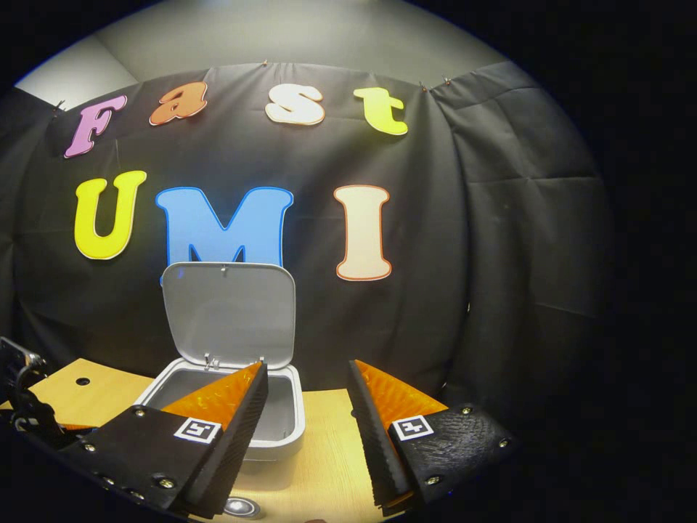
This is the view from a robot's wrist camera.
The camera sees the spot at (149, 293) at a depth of sixteen inches.
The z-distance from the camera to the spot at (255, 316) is twelve inches.
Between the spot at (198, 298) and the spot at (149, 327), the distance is fourteen inches.
